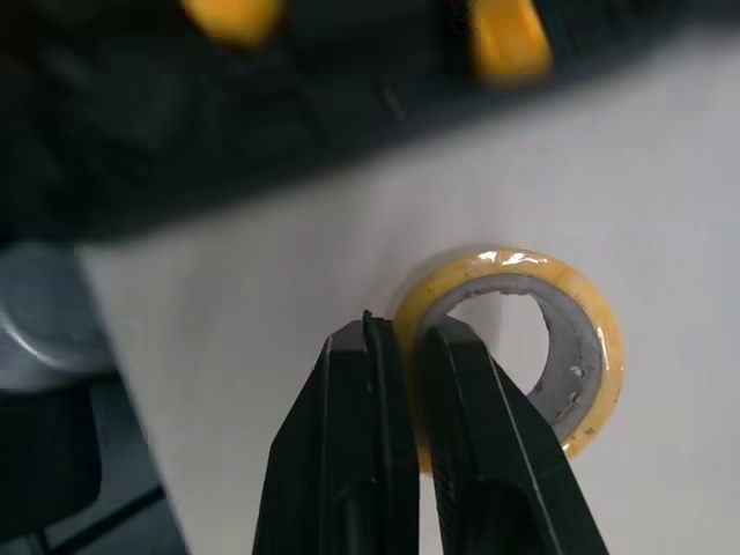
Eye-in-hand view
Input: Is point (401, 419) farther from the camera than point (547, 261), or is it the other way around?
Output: point (547, 261)
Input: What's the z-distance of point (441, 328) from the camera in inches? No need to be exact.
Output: 3
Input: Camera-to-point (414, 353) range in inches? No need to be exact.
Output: 3
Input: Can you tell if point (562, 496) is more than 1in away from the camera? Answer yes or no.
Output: yes
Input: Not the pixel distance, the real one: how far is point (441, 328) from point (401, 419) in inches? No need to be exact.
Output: 1
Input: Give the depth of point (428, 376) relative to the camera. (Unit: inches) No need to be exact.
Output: 3
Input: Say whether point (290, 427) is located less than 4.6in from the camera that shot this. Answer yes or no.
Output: yes
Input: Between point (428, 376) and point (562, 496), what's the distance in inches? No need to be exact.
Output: 1
